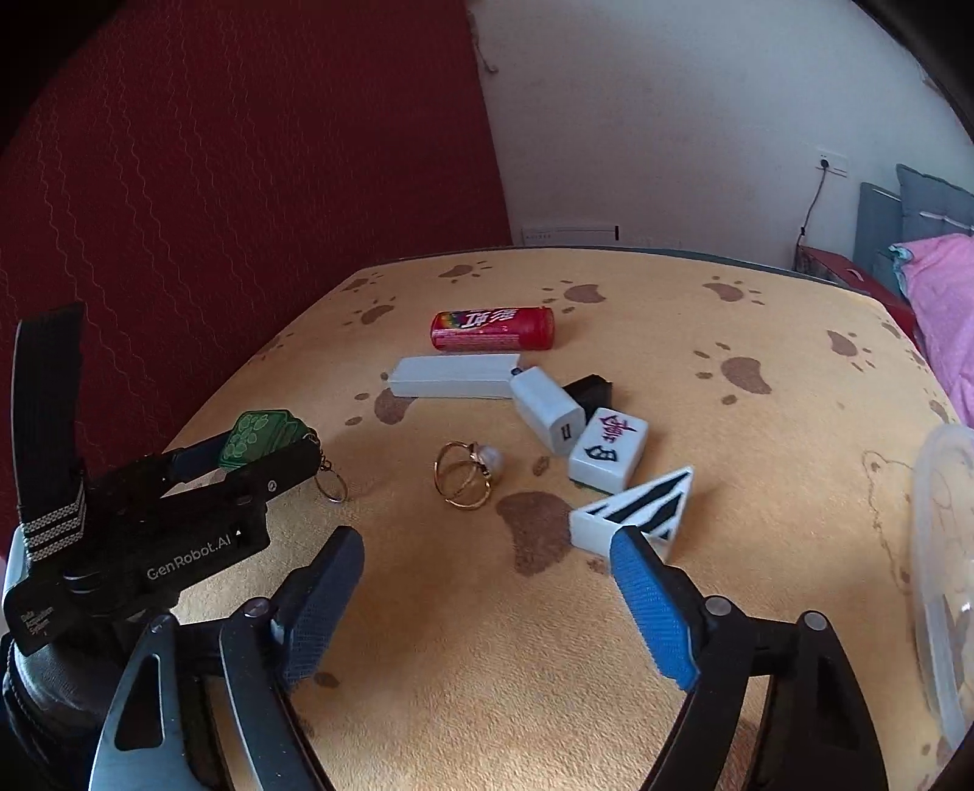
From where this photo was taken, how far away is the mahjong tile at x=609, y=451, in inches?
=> 6.7 in
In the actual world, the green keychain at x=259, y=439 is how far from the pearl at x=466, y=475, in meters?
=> 0.117 m
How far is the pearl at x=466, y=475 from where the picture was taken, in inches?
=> 8.0 in
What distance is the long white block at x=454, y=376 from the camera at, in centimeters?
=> 24.4 cm
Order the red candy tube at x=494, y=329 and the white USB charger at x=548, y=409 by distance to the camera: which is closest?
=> the white USB charger
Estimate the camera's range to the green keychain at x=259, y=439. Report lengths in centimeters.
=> 17.7 cm
